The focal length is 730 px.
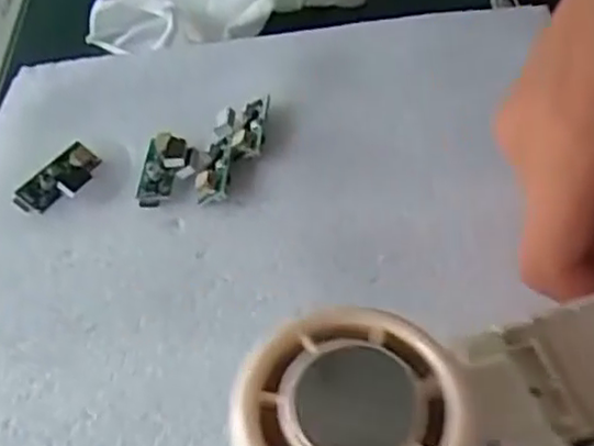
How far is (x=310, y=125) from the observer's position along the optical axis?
32.2 centimetres

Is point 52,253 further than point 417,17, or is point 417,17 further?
point 417,17

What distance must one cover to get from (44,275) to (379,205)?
5.15 inches

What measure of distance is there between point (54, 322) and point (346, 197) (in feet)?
0.389

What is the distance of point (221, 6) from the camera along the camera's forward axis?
41.7 centimetres

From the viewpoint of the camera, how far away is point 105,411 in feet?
0.770

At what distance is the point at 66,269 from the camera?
281 mm

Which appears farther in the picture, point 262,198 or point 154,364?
point 262,198

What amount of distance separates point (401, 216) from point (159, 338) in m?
0.101

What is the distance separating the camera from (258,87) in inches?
13.47

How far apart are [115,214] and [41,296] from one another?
1.81 inches

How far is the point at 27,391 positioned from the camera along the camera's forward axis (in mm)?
245

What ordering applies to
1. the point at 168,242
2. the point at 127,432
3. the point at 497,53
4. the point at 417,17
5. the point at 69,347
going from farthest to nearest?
the point at 417,17
the point at 497,53
the point at 168,242
the point at 69,347
the point at 127,432

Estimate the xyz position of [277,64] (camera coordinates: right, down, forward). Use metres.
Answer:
(-0.009, -0.077, 0.358)

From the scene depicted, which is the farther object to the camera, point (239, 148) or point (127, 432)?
point (239, 148)

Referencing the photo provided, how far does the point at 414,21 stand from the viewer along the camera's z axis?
0.377 metres

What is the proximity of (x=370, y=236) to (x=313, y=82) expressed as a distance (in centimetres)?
10.0

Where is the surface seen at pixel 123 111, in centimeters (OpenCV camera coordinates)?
(-8.3, -5.4, 35.7)

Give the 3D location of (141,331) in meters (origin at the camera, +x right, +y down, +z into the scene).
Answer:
(-0.054, 0.038, 0.255)

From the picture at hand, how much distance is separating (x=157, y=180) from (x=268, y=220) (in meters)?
0.052

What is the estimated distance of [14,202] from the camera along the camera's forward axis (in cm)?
30.9

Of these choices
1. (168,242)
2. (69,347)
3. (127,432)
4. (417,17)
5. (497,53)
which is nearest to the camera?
(127,432)

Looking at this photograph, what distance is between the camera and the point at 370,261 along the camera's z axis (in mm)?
265
